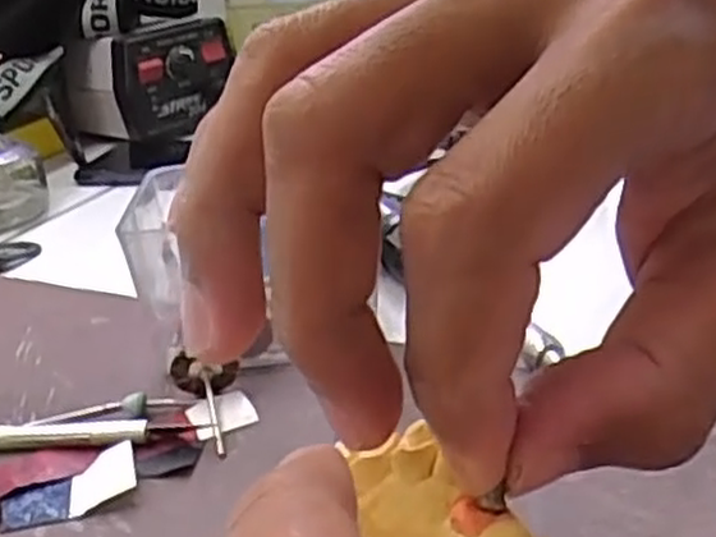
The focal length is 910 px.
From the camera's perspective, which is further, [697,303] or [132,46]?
[132,46]

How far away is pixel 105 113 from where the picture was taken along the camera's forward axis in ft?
2.22

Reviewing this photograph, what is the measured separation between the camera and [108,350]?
37.0 cm

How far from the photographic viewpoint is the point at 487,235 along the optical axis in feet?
0.38

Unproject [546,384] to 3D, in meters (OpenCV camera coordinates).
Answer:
(0.028, 0.017, 0.139)

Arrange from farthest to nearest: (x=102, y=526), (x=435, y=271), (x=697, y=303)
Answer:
1. (x=102, y=526)
2. (x=697, y=303)
3. (x=435, y=271)

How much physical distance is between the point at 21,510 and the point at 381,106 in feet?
0.68

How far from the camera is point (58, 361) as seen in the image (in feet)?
1.21

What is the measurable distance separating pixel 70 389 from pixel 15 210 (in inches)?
9.43

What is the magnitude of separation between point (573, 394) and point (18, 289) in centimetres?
36.2

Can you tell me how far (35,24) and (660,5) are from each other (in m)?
0.58

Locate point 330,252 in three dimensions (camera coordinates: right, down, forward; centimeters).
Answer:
(-0.4, -0.2, 12.9)

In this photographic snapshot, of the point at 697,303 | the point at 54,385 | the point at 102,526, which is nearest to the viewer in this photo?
the point at 697,303

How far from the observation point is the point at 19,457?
0.972 feet

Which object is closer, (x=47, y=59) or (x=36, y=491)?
(x=36, y=491)

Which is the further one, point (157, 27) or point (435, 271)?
point (157, 27)

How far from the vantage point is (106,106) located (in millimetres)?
672

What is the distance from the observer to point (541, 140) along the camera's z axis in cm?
11.8

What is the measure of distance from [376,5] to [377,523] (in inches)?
3.39

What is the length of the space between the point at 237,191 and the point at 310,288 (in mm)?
22

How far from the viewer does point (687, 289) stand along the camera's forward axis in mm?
148

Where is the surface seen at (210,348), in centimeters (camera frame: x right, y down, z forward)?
(-2.3, 1.2, 14.1)

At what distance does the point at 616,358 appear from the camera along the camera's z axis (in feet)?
0.46
